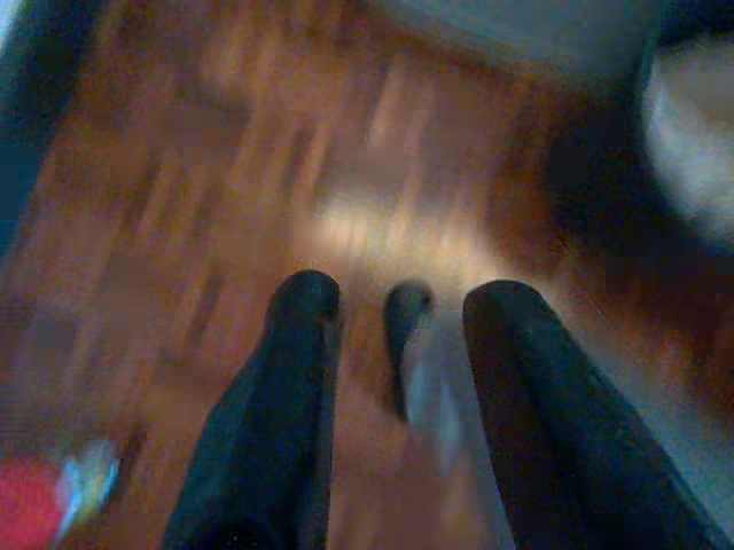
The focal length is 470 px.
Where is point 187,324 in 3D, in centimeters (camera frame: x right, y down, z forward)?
(-25.2, 6.3, 63.3)

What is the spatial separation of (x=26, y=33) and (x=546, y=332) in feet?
2.545

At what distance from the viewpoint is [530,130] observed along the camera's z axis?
66.8cm

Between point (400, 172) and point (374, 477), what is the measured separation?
424 mm

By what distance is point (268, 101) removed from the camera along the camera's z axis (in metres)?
0.669

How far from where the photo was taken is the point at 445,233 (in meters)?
0.655

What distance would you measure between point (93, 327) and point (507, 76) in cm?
68.7

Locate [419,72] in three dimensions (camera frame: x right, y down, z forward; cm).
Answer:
(7.0, -30.3, 67.6)

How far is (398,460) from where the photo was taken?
0.620 metres

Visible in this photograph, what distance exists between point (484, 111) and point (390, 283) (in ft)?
0.945

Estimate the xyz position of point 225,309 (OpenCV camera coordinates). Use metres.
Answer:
(-0.200, 0.043, 0.635)

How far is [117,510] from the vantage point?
59.3 centimetres

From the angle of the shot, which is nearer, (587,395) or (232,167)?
(587,395)

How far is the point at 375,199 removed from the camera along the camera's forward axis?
0.658 metres

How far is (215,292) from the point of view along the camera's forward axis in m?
0.638

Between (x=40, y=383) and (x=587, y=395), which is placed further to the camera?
(x=40, y=383)

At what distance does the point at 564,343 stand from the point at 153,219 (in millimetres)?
675

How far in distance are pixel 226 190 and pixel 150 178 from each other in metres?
0.111

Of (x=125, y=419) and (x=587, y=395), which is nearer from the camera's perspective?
(x=587, y=395)

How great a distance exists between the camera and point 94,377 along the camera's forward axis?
624 mm

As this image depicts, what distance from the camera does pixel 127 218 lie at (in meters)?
0.649
